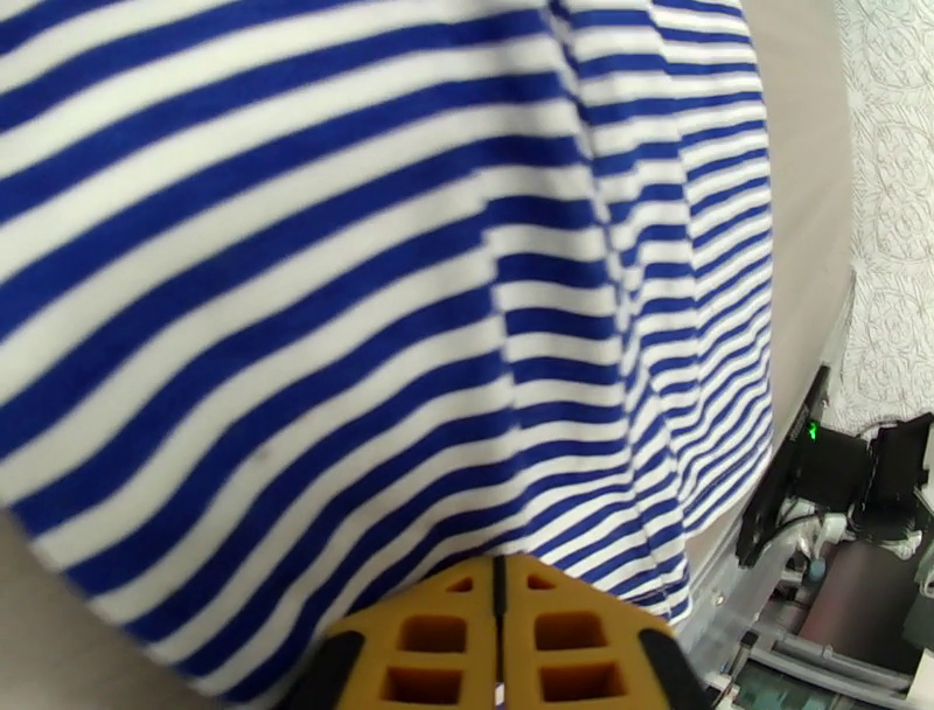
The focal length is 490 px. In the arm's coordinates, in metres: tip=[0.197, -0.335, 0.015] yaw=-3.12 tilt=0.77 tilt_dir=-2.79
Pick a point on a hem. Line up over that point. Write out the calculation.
Hem: pixel (350, 583)
Where the gripper would land: (484, 581)
Error right in the image ≈ -0.030 m
Error up in the image ≈ 0.016 m
Image right, in the arm's axes = (cos(yaw), sin(yaw)) = (cos(-3.12), sin(-3.12)) = (-1.000, -0.022)
Image up, in the arm's axes = (-sin(yaw), cos(yaw)) = (0.022, -1.000)
Move = error right × image right + error up × image up = -0.030 × (-1.000, -0.022) + 0.016 × (0.022, -1.000) = (0.030, -0.015) m
Target = tip + move = (0.197, -0.335) + (0.030, -0.015) = (0.227, -0.350) m
Length of the move = √(0.030² + (-0.015)²) = 0.034 m
Already lined up (within 0.02 m)? 0.034 ≥ 0.02, so no
